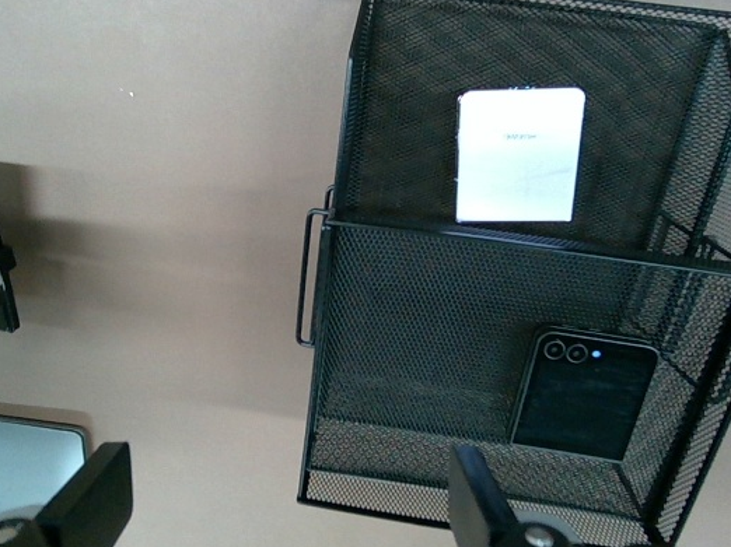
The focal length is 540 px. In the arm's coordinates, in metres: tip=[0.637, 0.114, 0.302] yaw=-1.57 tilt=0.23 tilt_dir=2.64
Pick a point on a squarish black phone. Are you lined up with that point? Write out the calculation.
Squarish black phone: pixel (579, 393)
Going straight down, the gripper lands at: (343, 267)
Error right in the picture ≈ 0.147 m
Error up in the picture ≈ -0.074 m
Picture right, in the arm's axes = (cos(yaw), sin(yaw)) = (cos(-1.57), sin(-1.57)) = (0.001, -1.000)
Picture up, in the arm's axes = (-sin(yaw), cos(yaw)) = (1.000, 0.001)
Move = error right × picture right + error up × picture up = 0.147 × (0.001, -1.000) + (-0.074) × (1.000, 0.001) = (-0.074, -0.147) m
Target = tip + move = (0.637, 0.114) + (-0.074, -0.147) = (0.563, -0.033) m
Distance to move = √((-0.074)² + (-0.147)²) = 0.165 m
Lined up (within 0.02 m)? 0.165 ≥ 0.02, so no
